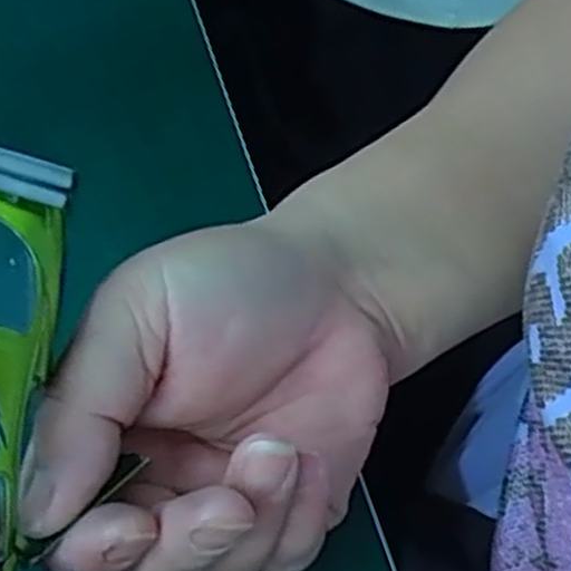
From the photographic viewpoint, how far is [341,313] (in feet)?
0.82

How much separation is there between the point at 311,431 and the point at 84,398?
0.218ft

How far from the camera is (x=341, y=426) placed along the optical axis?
24.7cm

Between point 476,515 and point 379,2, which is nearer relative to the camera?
point 476,515

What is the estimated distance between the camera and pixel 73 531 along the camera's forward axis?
0.673 feet

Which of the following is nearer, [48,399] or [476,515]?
[48,399]

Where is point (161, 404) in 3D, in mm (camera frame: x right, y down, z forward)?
(-32, 30, 228)

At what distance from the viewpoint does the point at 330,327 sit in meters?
0.25

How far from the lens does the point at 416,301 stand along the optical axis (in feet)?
0.89

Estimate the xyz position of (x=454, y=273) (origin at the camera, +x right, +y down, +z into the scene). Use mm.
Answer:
(52, -3, 278)

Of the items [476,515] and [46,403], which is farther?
[476,515]

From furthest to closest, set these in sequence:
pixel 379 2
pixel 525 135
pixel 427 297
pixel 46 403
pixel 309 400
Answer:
pixel 379 2, pixel 525 135, pixel 427 297, pixel 309 400, pixel 46 403

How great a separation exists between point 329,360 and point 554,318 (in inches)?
2.41

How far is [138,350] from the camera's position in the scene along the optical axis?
21.9 cm

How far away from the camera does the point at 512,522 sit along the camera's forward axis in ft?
0.91

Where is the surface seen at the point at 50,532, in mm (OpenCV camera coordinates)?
(-54, 57, 206)

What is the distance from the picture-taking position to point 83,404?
211 millimetres

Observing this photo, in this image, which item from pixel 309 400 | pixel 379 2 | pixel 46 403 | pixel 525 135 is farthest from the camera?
pixel 379 2

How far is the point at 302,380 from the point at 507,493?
0.09 m

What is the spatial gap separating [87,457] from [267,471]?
4.2 cm

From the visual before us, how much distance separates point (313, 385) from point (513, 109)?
0.419ft

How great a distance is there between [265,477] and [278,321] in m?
0.04

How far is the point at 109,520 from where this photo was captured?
7.88 inches
